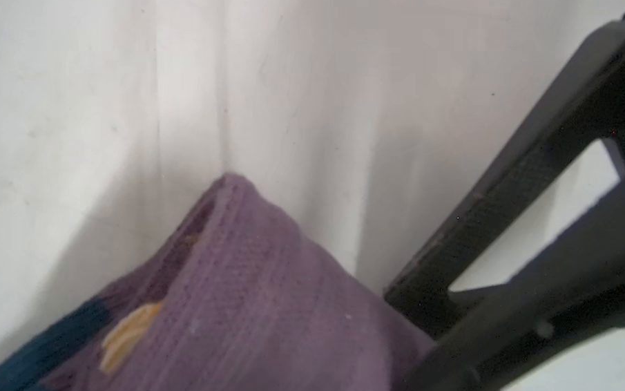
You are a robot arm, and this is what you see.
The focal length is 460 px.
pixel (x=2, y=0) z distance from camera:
10.1 centimeters
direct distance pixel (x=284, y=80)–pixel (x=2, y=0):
7.2 centimeters
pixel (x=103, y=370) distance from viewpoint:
8.0 centimeters
